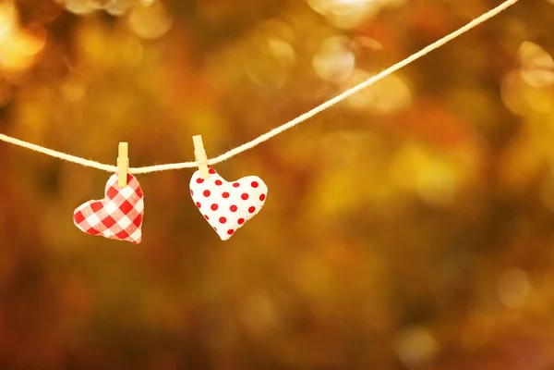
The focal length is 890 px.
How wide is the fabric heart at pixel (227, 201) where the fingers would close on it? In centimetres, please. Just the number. 6
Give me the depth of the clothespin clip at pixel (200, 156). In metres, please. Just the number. 0.73
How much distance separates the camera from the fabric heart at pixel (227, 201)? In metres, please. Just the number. 0.73
